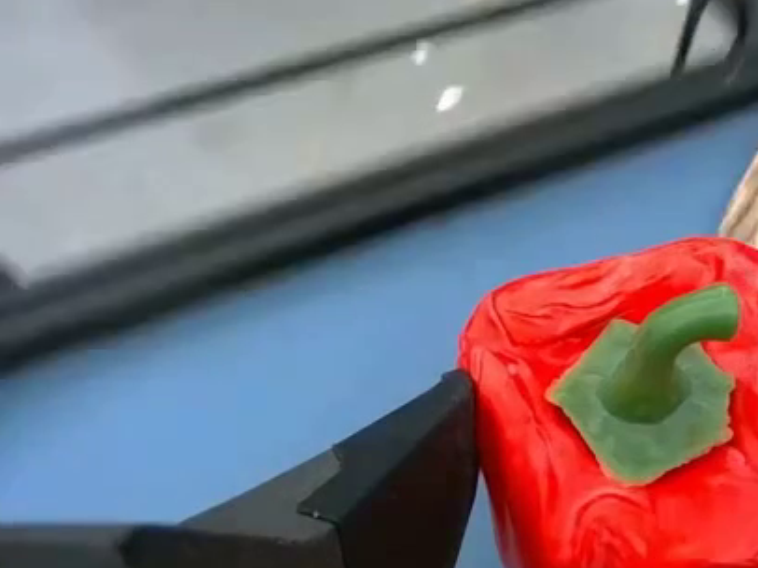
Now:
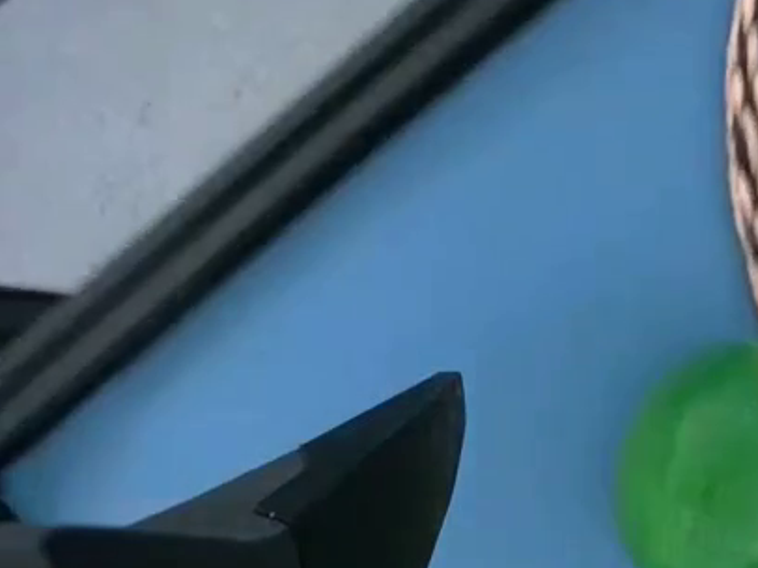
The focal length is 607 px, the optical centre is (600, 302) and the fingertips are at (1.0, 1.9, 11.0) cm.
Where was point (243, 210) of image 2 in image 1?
[268, 237]
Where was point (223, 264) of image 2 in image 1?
[232, 274]
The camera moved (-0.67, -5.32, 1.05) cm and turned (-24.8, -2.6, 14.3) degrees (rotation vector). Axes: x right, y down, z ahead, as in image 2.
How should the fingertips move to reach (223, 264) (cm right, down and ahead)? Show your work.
Same point in image 1: (232, 274)
Lens distortion: small
With the camera's turn undone = (232, 274) rotated by (24.8, 2.6, -14.3) degrees = (210, 96)
Disparity in y = 96 − 264 = -168 px
Pixels from centre = 96 − 302 = -206 px
Depth = (focal length × move down − pixels from centre × move ahead) ÷ disparity = (607 × (-5.32) − (-206) × 1.05) ÷ (-168) = (-3229.24 − (-216.3)) ÷ (-168) = -3012.94 ÷ (-168) = 17.9 cm
Right of the camera ≈ -11.3 cm
Down from the camera ≈ -1.2 cm
Offset = (right, down, depth) − fingertips = (-11.3, -1.2, 17.9) − (1.0, 1.9, 11.0) = (-12.3, -3.1, 6.9) cm
Would closing now pinch that exact spot? no
